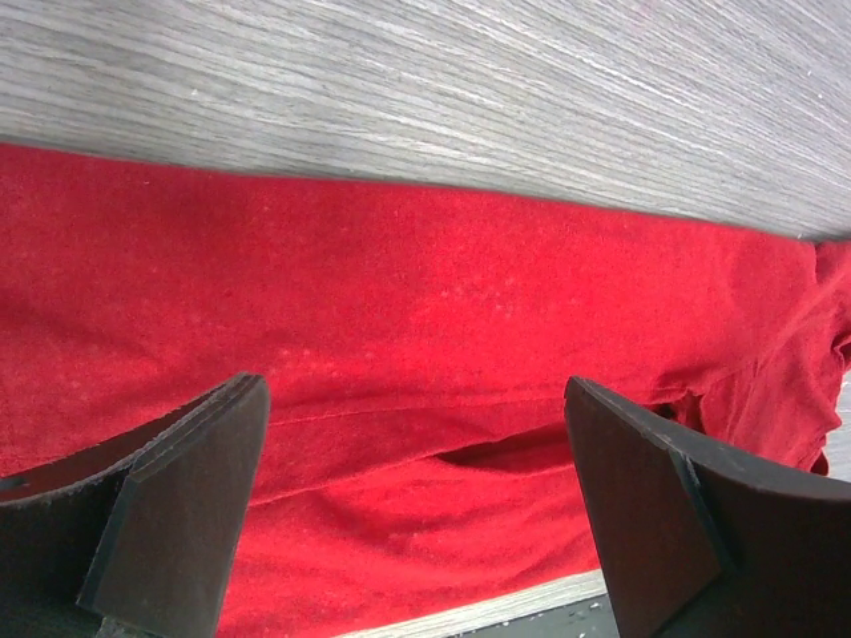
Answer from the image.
how much distance between gripper fingers and the red fabric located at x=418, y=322
It measures 8.1 cm.

